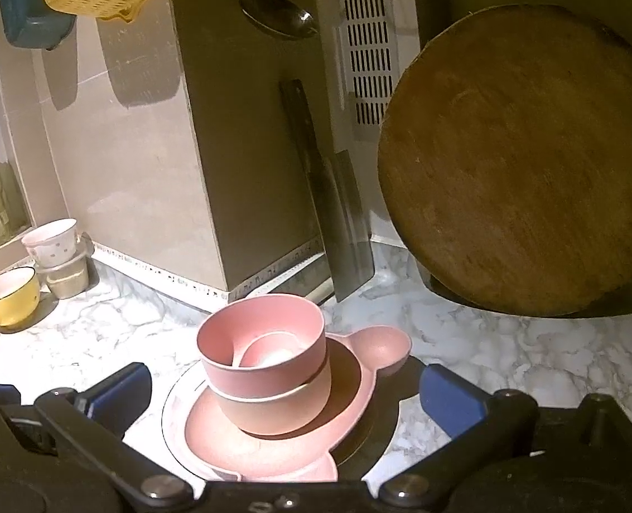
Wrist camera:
Where along the depth axis is the point at (x=458, y=255), counting from the camera? Reply in plain English.
=> About 50.3 cm from the camera.
Where along the depth axis is the point at (x=395, y=181), counting from the camera? Reply in plain English.
=> About 48.8 cm from the camera.
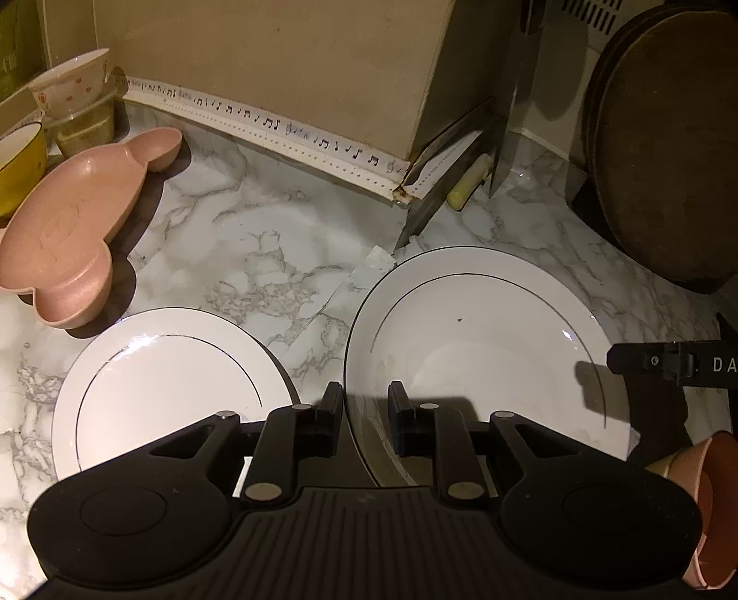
Where along the depth axis is the point at (x=639, y=158), counting from the camera? Reply in plain English.
=> About 25.4 cm from the camera.
Where along the depth axis is the point at (x=140, y=259), counting from the camera? Reply in plain English.
=> About 23.4 cm from the camera.
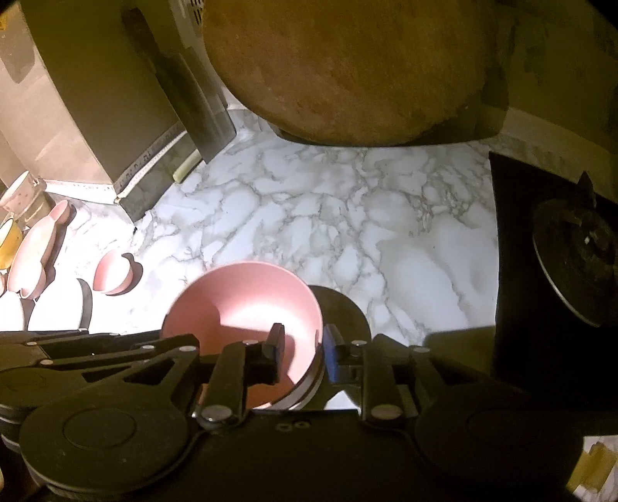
Where along the depth axis is the point at (x=184, y=366), counting from the camera? Reply in plain English.
=> About 7.7 cm from the camera.
Where along the depth axis is the point at (x=509, y=101), counting from the camera? Reply in plain English.
=> About 35.7 cm from the camera.
